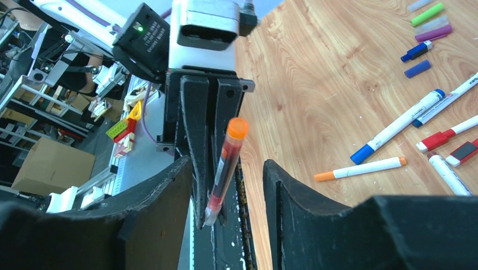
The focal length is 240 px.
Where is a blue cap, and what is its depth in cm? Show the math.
Location: (364, 153)
Edge pixels: (353, 161), (371, 147)
Apparent span = √((371 - 353)² + (161 - 147)²) = 23 px
True span ≈ 3.1 cm
Distance from the camera = focal length × true span / apparent span = 240 × 3.1 / 23 = 32.3 cm
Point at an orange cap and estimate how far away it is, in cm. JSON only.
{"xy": [238, 126], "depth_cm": 10.9}
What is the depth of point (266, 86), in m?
0.555
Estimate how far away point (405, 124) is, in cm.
32.5
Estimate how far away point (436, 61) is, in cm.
34.5
